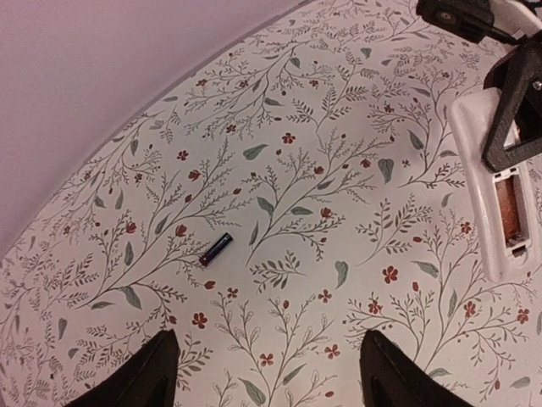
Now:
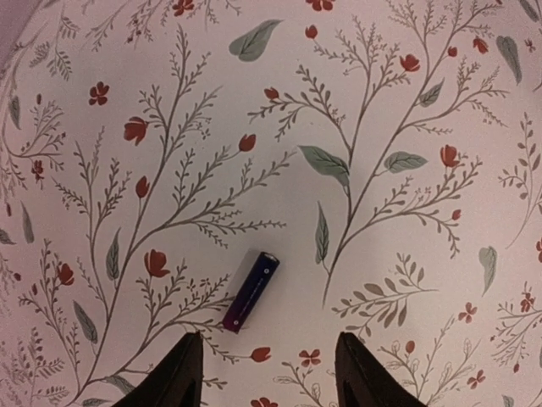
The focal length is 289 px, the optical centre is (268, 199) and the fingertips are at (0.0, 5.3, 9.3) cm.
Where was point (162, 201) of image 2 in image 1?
[194, 205]
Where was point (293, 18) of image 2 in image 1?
[273, 144]
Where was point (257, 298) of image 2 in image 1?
[217, 252]
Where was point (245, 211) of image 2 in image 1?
[226, 217]
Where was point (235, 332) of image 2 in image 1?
[202, 270]
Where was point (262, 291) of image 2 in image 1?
[221, 252]
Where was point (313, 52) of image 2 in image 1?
[276, 160]
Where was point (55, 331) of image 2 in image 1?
[105, 256]
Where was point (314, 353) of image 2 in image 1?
[235, 290]
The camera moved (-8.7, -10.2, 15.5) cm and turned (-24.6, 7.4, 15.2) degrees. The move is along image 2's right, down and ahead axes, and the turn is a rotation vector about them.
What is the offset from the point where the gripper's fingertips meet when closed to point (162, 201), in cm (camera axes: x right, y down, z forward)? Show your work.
In image 1: (194, 205)
Lens distortion: small
With the camera's turn undone = (194, 205) rotated by (24.6, -7.4, -15.2) degrees = (132, 101)
Parallax in y = 101 − 201 = -100 px
Pixels from centre = 101 − 199 = -98 px
Depth = (focal length × move down − pixels from centre × move ahead) / parallax = (289 × (-10.2) − (-98) × 15.5) / (-100) = (-2947.8 − (-1519)) / (-100) = -1428.8 / (-100) = 14.3 cm
Right of the camera ≈ -5.5 cm
Down from the camera ≈ 0.1 cm
Offset = (right, down, depth) − fingertips = (-5.5, 0.1, 14.3) − (0.0, 5.3, 9.3) = (-5.5, -5.2, 5.0) cm
Would the fingertips close on that exact spot? no
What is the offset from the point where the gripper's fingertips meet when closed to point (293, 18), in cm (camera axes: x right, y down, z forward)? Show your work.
In image 1: (273, 144)
Lens distortion: significant, but it mostly cancels in the depth
With the camera's turn undone = (273, 144) rotated by (24.6, -7.4, -15.2) degrees = (196, 0)
Parallax in x = 196 − 293 = -97 px
Pixels from centre = 196 − 268 = -72 px
Depth = (focal length × move right − pixels from centre × move ahead) / parallax = (289 × (-8.7) − (-72) × 15.5) / (-97) = (-2514.3 − (-1116)) / (-97) = -1398.3 / (-97) = 14.4 cm
Right of the camera ≈ 1.4 cm
Down from the camera ≈ -10.4 cm
Offset = (right, down, depth) − fingertips = (1.4, -10.4, 14.4) − (0.0, 5.3, 9.3) = (1.4, -15.7, 5.1) cm
Would the fingertips close on that exact spot? no
